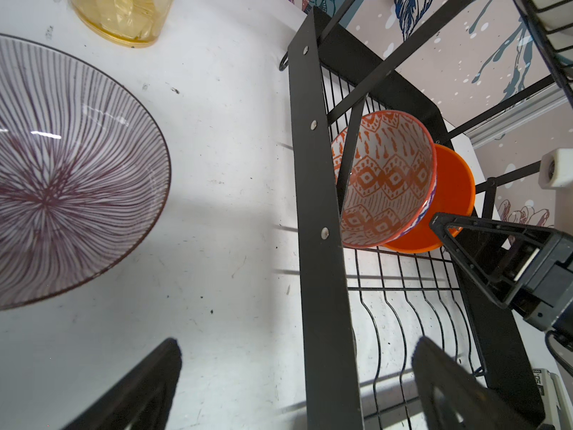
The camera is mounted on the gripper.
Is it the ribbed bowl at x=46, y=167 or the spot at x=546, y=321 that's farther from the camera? the spot at x=546, y=321
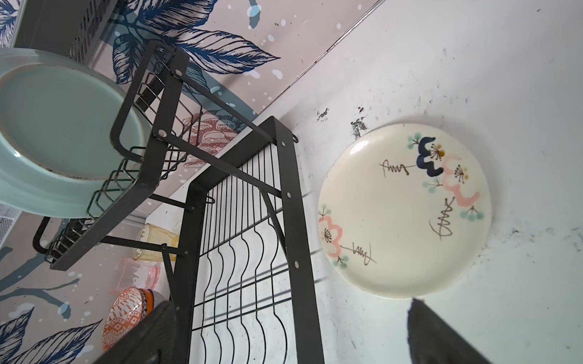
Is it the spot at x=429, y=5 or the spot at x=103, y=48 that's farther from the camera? the spot at x=103, y=48
